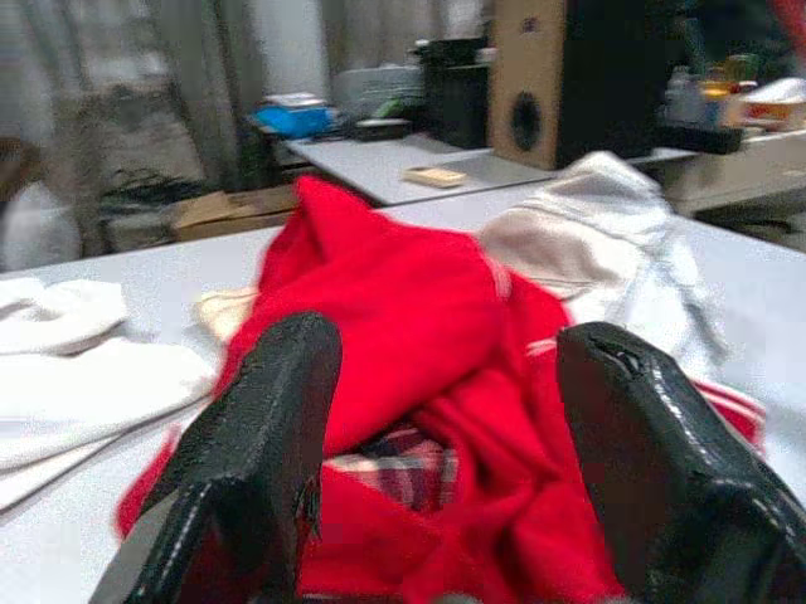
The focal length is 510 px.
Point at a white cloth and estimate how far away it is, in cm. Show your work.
Pixel: (597, 238)
Edges: (536, 191), (719, 330)
Size in pixels = sqrt((719 - 536)^2 + (330 - 191)^2) = 230 px
Physical size ≈ 18.3 cm
Depth = focal length * physical size / size in pixels = 510 * 18.3 / 230 = 40.6 cm
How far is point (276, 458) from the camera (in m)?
0.064
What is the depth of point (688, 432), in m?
0.065
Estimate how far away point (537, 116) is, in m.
0.969
